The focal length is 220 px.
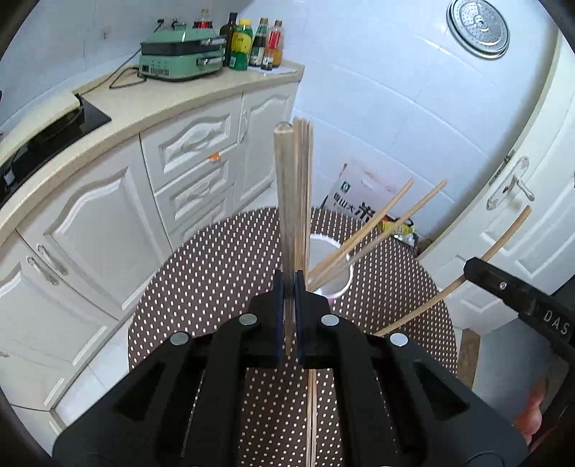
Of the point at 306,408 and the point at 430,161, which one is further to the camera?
the point at 430,161

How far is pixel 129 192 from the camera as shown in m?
0.48

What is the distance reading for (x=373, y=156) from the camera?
96.0 cm

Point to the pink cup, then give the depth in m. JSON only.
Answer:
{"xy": [340, 281], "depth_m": 0.241}

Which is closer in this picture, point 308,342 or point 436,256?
point 308,342

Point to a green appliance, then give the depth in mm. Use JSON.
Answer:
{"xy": [179, 54], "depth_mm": 479}

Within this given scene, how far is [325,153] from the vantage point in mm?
1093

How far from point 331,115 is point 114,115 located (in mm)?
888

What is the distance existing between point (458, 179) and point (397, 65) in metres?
0.57

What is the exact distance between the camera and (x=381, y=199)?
902mm

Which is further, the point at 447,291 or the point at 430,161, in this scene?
the point at 430,161

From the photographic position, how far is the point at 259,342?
0.07m

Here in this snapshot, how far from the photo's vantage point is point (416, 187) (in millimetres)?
927

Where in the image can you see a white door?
(540, 232)

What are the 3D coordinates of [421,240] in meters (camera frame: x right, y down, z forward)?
(0.732, 0.103, 1.069)

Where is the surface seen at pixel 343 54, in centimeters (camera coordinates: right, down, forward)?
(23.2, -71.6, 72.5)

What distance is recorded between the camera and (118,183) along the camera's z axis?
1.410 ft

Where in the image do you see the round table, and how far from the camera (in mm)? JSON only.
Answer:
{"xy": [215, 287], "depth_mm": 294}

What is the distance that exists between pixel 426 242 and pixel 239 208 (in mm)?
1055

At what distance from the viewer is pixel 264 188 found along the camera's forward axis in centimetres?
137.3

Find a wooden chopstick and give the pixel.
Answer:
[284, 187]

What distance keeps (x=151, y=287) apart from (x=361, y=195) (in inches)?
34.70
